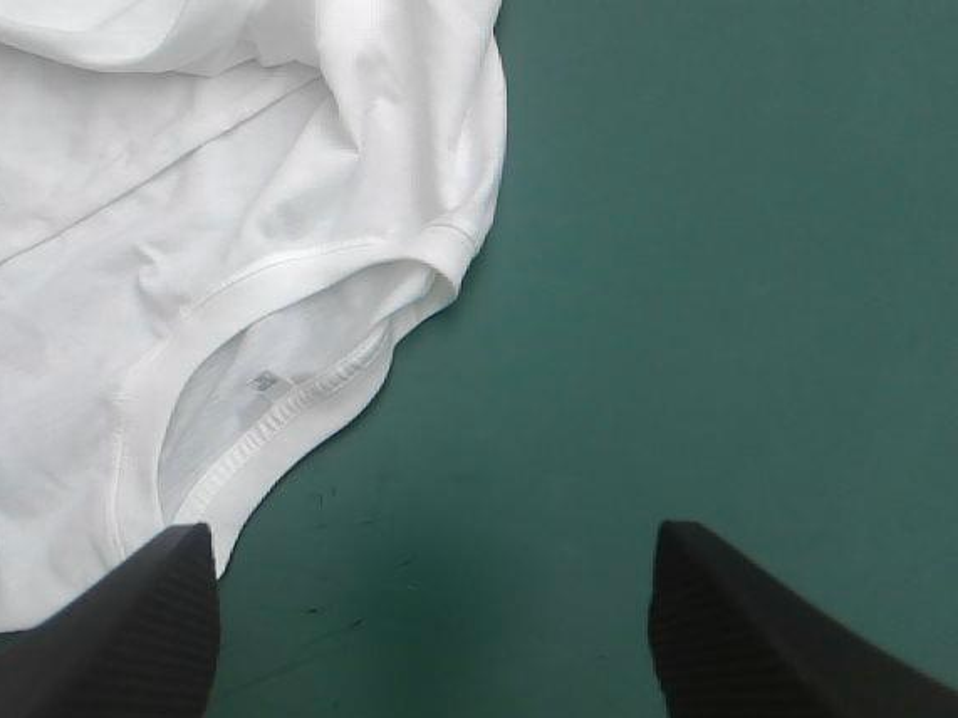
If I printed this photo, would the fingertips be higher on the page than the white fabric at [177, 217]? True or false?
False.
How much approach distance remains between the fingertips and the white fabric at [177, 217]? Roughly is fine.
In the pointing direction, the distance still to close between the jaws and the white fabric at [177, 217] is 28 cm.
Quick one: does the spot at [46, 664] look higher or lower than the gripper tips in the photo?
The spot at [46, 664] is lower in the photo.
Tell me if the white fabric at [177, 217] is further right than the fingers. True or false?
False.
